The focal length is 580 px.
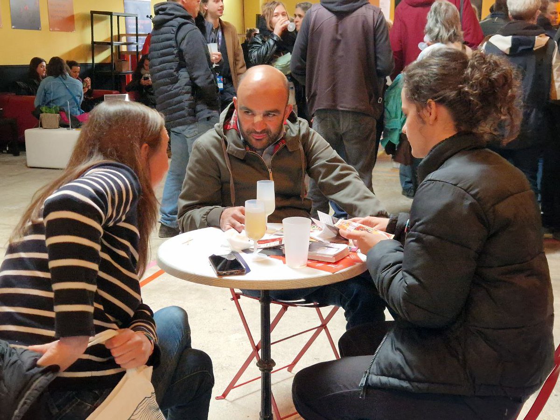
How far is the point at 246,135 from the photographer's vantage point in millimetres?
2305

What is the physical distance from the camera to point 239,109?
229 centimetres

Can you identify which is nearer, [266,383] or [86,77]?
[266,383]

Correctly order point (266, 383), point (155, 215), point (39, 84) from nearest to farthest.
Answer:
point (155, 215), point (266, 383), point (39, 84)

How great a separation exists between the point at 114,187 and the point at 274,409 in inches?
49.8

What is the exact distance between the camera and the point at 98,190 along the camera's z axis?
122cm

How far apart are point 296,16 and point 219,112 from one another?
167 centimetres

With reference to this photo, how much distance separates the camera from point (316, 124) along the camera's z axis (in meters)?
4.36

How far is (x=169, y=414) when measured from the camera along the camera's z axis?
68.5 inches

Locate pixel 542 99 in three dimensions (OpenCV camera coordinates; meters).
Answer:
(1.85, -0.78, 4.09)

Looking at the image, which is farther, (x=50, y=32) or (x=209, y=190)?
(x=50, y=32)

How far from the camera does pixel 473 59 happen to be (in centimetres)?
144

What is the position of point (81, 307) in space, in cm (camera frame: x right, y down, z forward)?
(-41, 20, 118)

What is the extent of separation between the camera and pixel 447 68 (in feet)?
4.73

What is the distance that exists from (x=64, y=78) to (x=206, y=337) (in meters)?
5.92

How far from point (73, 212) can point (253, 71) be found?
1.30 m

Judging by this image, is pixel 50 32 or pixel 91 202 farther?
pixel 50 32

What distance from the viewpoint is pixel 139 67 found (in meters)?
8.05

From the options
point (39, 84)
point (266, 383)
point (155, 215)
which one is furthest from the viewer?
point (39, 84)

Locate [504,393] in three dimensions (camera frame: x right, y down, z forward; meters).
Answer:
(0.53, 0.43, 1.36)

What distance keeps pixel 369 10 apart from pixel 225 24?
136 cm

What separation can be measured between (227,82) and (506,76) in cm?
359

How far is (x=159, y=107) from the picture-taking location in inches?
162
